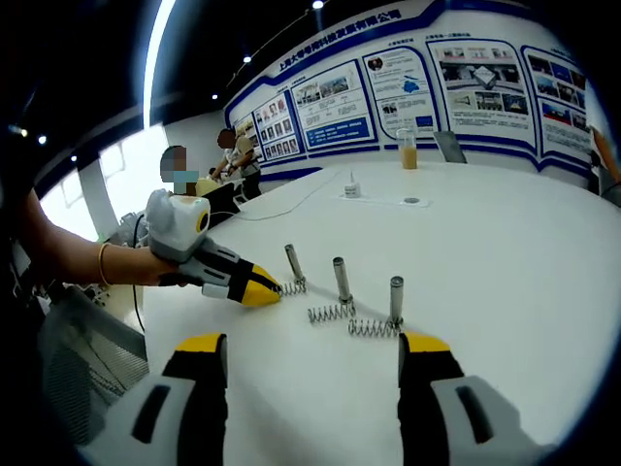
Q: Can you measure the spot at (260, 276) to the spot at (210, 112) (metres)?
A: 5.34
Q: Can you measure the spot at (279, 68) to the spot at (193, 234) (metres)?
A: 3.41
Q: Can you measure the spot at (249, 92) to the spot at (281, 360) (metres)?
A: 4.22
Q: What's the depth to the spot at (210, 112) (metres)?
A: 3.79
